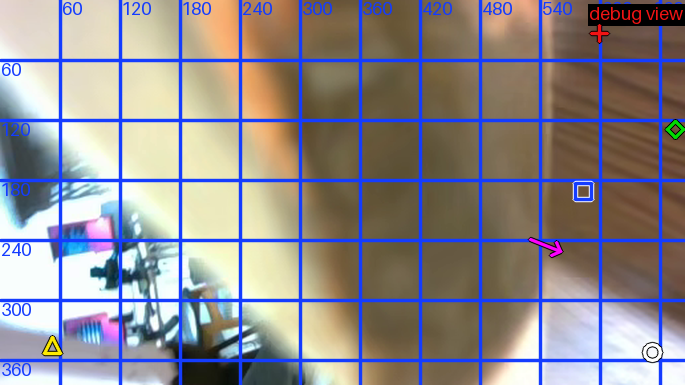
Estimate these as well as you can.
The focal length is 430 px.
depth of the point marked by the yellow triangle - 354 mm
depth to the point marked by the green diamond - 160 mm
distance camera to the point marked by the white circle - 179 mm
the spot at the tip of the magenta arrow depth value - 209 mm
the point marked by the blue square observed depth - 194 mm
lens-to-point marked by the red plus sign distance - 178 mm
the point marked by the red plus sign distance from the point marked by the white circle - 132 mm
